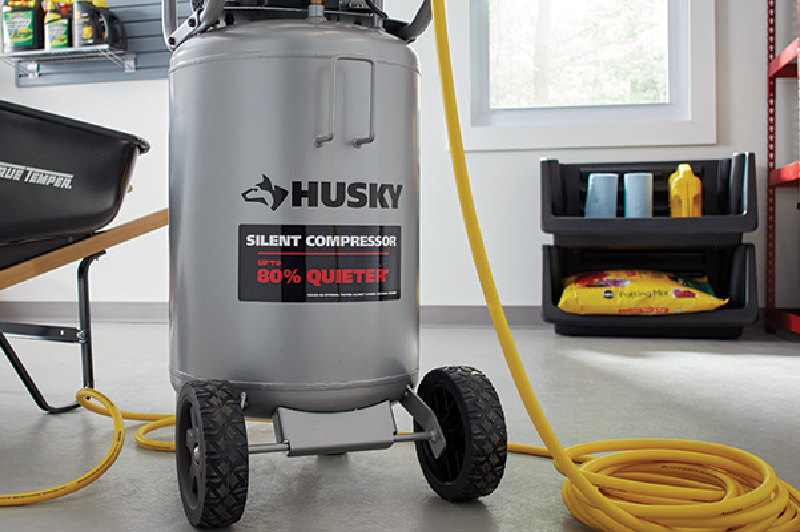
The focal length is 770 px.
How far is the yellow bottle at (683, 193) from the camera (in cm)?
303.9
